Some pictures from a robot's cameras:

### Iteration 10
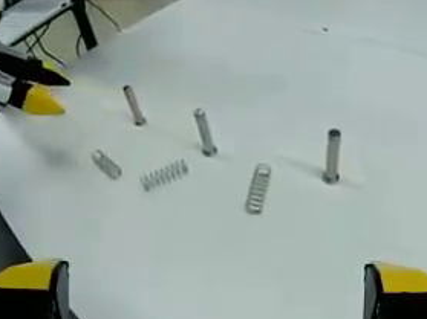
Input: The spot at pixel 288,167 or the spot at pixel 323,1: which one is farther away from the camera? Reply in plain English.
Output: The farther one is the spot at pixel 323,1.
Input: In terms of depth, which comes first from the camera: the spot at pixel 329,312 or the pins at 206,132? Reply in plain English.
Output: The spot at pixel 329,312 sits closer.

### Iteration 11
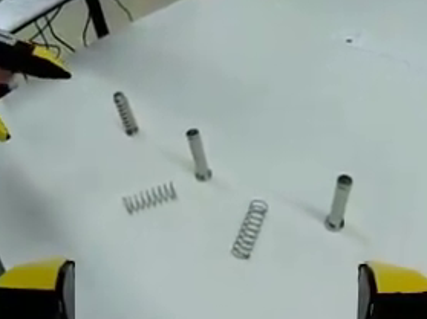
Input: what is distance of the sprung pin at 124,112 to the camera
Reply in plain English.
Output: The depth is 0.369 m.

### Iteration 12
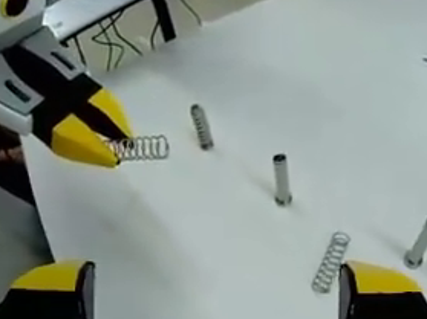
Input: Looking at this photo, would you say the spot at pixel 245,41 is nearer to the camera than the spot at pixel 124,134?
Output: no
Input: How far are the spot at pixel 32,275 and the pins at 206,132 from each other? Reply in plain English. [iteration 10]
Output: I'd say 0.262 m.
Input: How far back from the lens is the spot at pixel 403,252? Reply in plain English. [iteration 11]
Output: 0.228 m, roughly.

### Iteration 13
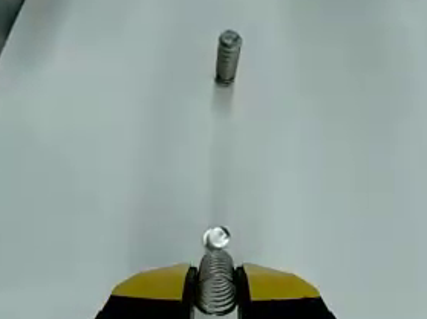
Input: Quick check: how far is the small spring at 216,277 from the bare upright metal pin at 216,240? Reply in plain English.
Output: The distance is about 0.049 m.
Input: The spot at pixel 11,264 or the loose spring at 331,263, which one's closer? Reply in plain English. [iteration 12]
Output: The loose spring at 331,263 is closest.
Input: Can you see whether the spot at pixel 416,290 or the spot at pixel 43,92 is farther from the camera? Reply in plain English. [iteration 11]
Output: Probably the spot at pixel 43,92.
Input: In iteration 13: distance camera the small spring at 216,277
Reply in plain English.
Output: 0.118 m.
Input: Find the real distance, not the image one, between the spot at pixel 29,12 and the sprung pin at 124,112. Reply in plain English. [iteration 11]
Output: They're about 0.332 m apart.
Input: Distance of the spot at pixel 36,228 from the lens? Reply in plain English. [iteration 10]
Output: Roughly 0.325 m from the viewpoint.
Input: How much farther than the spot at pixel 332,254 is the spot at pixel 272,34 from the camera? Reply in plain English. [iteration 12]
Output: 0.349 m behind.
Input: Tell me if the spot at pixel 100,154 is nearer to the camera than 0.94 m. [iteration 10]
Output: yes
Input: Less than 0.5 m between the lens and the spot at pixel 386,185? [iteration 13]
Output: yes
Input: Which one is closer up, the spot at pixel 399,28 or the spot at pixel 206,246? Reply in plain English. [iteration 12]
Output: Going with the spot at pixel 206,246.
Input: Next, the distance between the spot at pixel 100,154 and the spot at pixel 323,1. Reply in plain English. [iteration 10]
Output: 0.612 m
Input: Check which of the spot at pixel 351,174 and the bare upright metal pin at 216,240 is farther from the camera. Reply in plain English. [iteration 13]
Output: It's the spot at pixel 351,174.
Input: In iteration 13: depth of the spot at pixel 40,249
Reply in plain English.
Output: That's 0.213 m.
